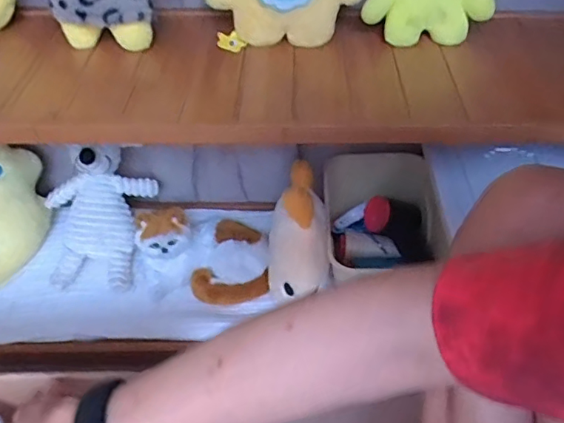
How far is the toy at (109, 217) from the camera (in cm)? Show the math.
Endpoints: (113, 146), (113, 288)
True span ≈ 21.6 cm
Span in the image = 288 − 146 = 142 px
Focal length ≈ 530 px
Depth = focal length × true span / span in the image = 530 × 21.6 / 142 = 80.6 cm
